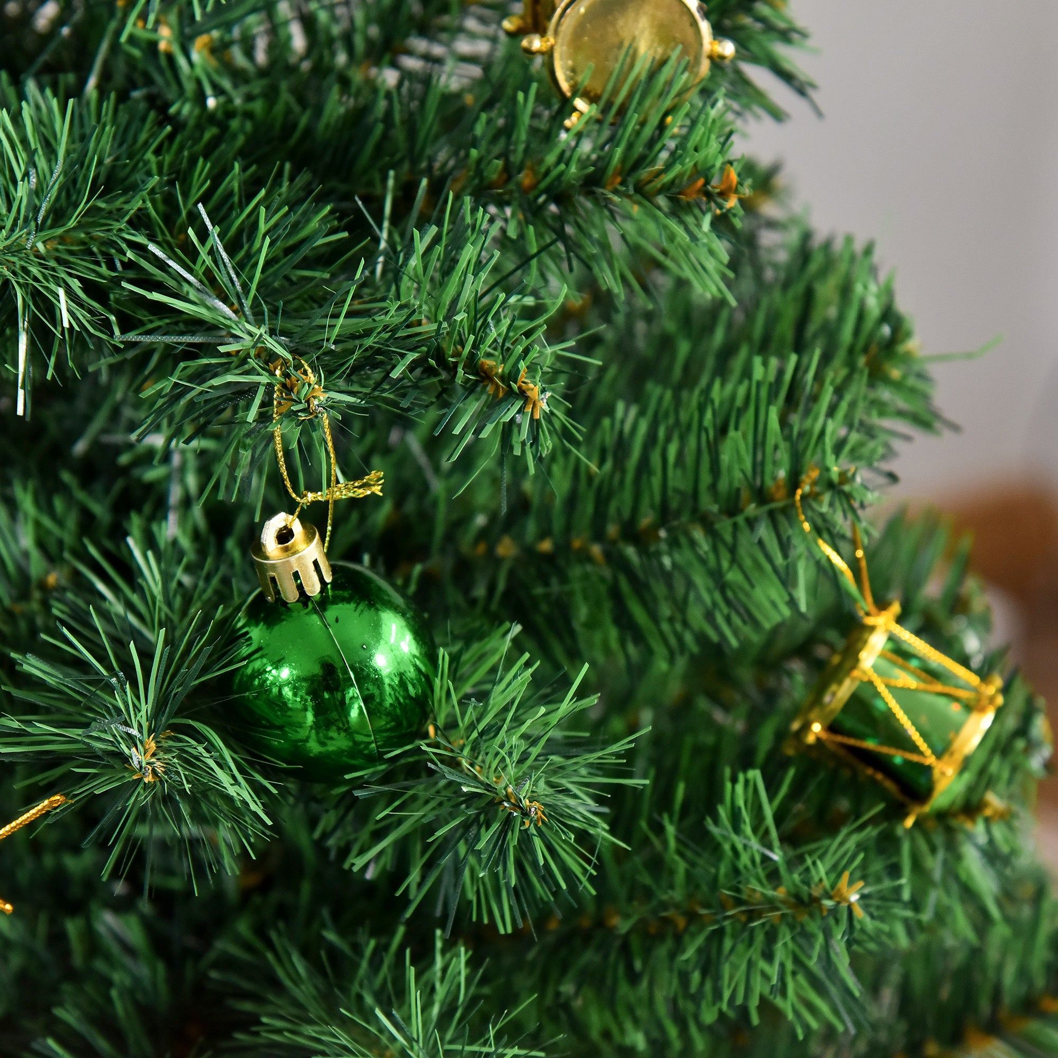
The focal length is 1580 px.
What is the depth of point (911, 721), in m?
0.276
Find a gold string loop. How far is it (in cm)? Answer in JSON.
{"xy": [312, 401], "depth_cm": 21.4}
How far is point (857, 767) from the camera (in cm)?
28.6
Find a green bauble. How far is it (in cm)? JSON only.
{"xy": [335, 675], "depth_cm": 22.9}
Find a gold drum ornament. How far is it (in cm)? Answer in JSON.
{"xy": [893, 698], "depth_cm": 27.6}
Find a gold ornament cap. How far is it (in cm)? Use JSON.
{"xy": [290, 558], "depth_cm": 22.8}
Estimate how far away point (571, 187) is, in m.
0.243
